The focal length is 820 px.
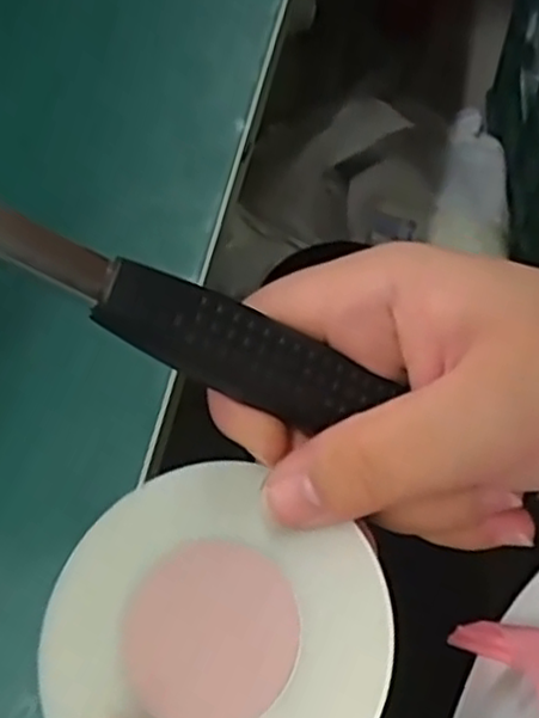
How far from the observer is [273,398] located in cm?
20.6

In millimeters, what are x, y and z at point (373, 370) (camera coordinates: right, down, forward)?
(27, 3, 217)

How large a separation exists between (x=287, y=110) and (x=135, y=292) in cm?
134.0

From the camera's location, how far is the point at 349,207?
3.423 ft

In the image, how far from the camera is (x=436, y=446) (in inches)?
7.33

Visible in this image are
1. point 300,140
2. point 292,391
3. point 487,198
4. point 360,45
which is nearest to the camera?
point 292,391

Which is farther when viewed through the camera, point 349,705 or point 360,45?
point 360,45

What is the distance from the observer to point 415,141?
1110 millimetres

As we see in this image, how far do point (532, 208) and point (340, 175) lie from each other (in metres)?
0.240

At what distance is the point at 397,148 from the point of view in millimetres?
1081

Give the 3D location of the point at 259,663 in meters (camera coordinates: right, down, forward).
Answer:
(-0.002, 0.072, 0.193)

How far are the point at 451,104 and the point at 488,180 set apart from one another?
2.109 ft

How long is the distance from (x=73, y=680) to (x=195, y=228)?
0.187 meters

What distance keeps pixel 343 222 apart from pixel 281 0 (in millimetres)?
639

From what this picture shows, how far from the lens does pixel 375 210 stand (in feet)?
3.413

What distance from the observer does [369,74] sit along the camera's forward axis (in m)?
1.488

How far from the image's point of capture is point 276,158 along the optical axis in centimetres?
99.7

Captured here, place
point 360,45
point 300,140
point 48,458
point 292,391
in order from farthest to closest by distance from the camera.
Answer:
point 360,45, point 300,140, point 48,458, point 292,391

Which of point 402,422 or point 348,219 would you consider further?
point 348,219

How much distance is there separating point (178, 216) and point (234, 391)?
150 mm

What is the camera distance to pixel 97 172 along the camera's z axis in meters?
0.361

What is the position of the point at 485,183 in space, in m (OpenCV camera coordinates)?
(0.297, -0.242, 1.130)

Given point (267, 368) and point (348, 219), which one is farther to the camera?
point (348, 219)
